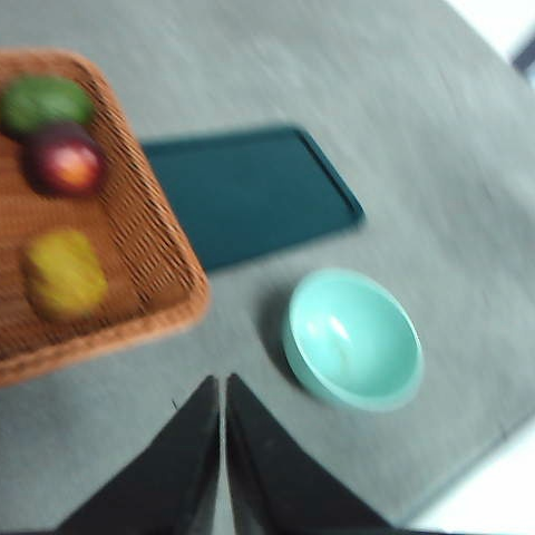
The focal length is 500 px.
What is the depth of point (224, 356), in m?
0.427
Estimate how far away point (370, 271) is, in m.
0.541
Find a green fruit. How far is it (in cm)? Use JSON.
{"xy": [32, 103], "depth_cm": 42.6}
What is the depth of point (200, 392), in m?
0.110
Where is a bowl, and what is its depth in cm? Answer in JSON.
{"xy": [352, 344], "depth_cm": 47.5}
